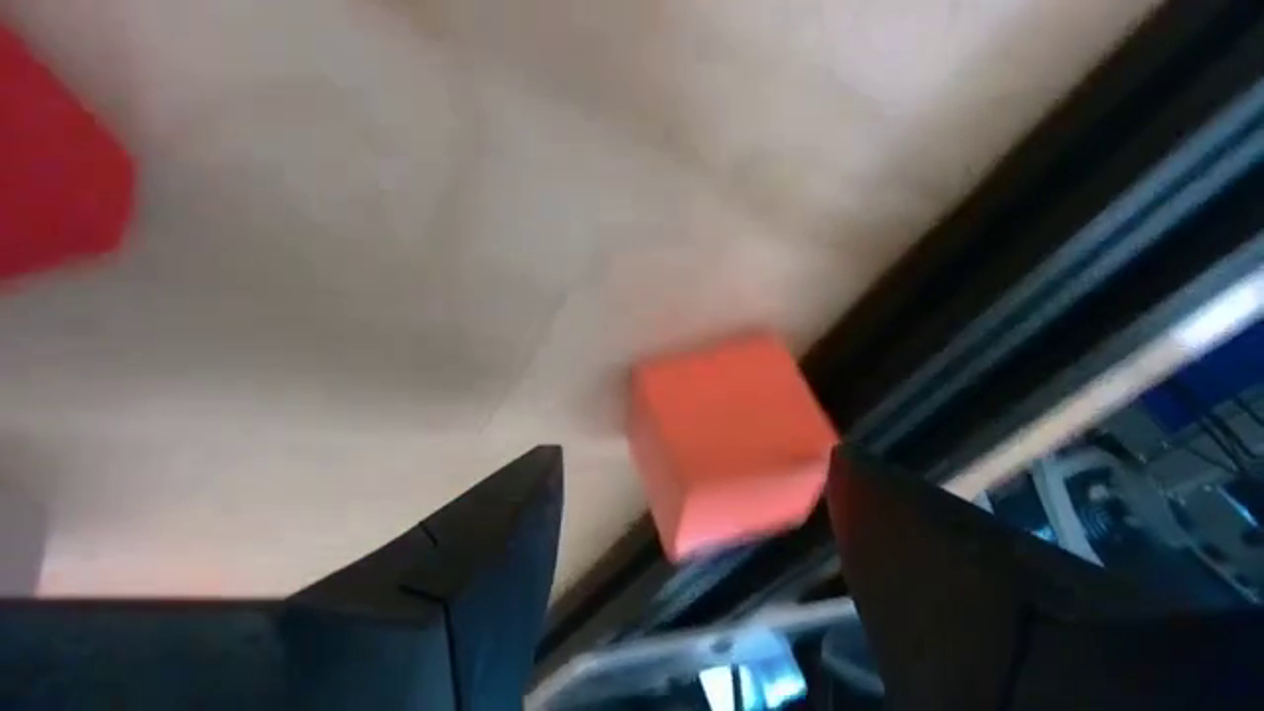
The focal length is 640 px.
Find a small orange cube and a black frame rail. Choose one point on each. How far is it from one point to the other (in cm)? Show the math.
Small orange cube: pixel (727, 439), depth ≈ 11.7 cm
Black frame rail: pixel (1027, 257), depth ≈ 10.8 cm
Offset across the image ≈ 5.9 cm
Depth offset = 11.7 - 10.8 = 0.9 cm
Total distance = √(offset across the image² + depth offset²) = √(5.9² + 0.9²) = 6.0 cm
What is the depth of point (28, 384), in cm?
8.6
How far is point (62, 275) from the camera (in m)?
0.076
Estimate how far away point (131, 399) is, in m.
0.094
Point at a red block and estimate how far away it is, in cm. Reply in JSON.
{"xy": [56, 168], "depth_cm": 5.7}
